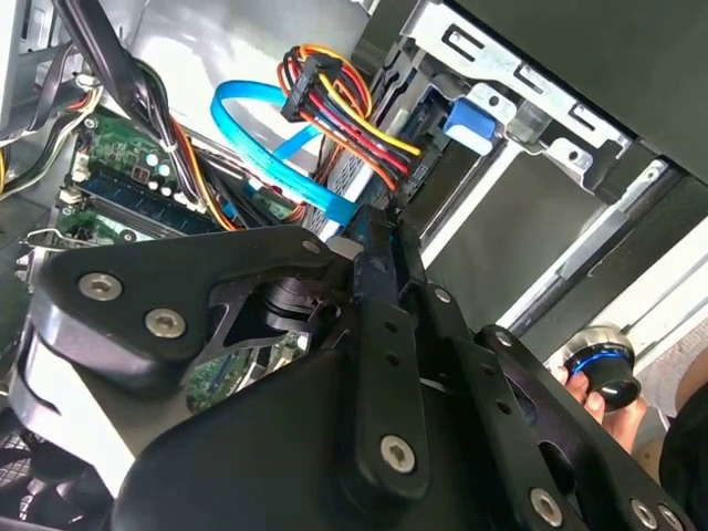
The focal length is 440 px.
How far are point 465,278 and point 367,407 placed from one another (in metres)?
0.209

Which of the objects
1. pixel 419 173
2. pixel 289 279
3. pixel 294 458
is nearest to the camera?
pixel 294 458

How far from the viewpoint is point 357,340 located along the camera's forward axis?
3.29 inches

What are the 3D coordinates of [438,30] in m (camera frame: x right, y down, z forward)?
(0.024, -0.065, 0.121)

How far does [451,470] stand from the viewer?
0.241 feet

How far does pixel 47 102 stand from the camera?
0.210 m

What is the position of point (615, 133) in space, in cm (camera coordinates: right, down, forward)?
(8.3, -4.1, 13.7)

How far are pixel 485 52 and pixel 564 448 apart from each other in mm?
105

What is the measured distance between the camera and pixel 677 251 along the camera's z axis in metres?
0.363

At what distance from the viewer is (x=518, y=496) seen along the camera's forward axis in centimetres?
6.5

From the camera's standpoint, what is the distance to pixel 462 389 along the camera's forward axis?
0.088m

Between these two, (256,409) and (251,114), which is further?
(251,114)

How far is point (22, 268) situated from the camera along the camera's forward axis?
1.013 feet

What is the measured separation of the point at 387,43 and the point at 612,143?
80mm

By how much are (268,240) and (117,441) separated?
0.055 metres

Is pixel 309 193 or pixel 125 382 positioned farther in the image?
pixel 309 193

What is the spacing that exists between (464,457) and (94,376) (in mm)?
62

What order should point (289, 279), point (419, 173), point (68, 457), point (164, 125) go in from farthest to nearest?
point (68, 457)
point (164, 125)
point (419, 173)
point (289, 279)

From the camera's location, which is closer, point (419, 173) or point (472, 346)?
point (472, 346)

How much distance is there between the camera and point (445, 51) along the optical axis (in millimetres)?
124

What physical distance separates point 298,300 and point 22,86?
0.639ft

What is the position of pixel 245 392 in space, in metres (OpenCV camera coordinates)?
(-0.017, 0.021, 0.070)

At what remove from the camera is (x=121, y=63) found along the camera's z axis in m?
0.173
